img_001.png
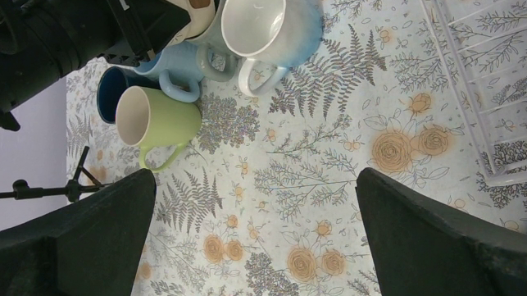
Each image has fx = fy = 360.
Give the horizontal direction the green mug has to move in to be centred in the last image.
right

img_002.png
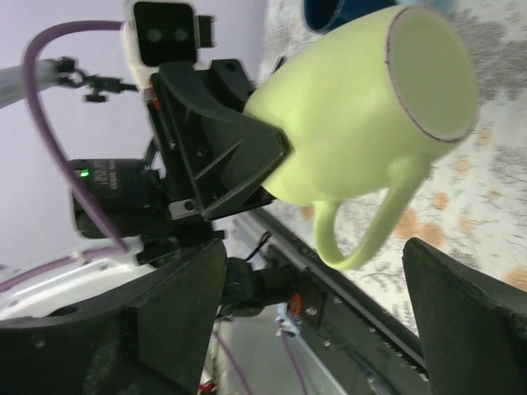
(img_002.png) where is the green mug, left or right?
right

